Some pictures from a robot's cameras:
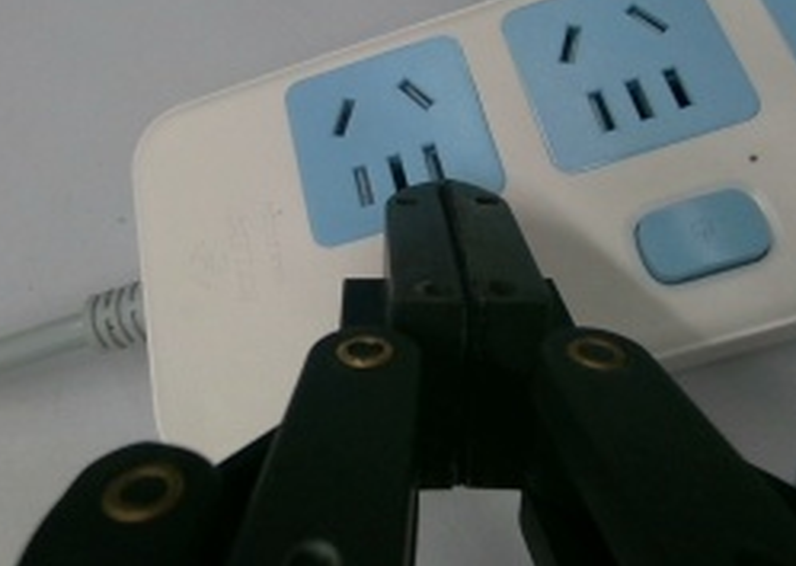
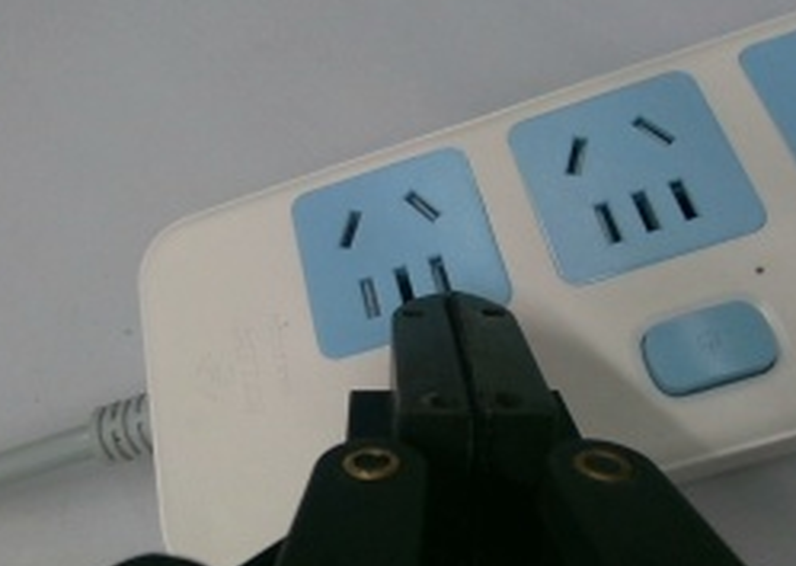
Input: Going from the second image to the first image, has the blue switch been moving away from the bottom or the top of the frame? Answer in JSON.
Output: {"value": "the bottom"}
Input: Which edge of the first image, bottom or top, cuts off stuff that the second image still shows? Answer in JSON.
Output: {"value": "top"}
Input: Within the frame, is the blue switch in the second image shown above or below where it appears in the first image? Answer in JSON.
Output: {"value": "below"}
